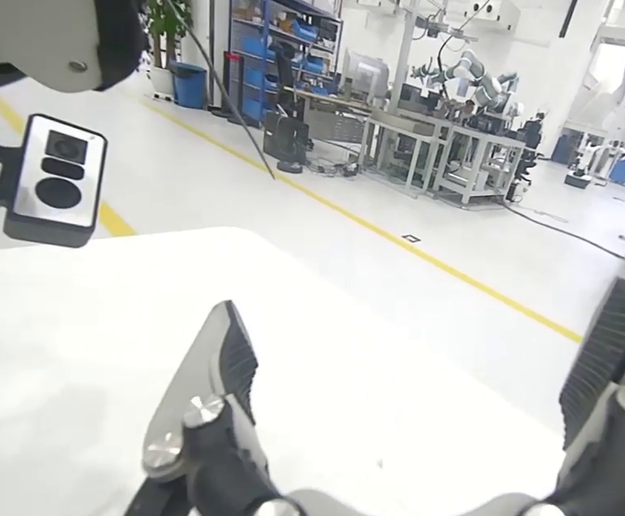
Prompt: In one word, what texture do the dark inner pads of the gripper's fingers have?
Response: Ridged

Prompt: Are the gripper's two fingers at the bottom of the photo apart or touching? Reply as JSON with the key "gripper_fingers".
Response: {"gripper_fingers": "apart"}

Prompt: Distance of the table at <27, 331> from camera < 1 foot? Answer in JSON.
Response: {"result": false}

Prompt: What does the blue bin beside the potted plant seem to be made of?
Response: The blue bin seems to be made of plastic.

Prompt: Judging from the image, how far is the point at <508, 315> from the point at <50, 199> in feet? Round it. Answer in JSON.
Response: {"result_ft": 7}

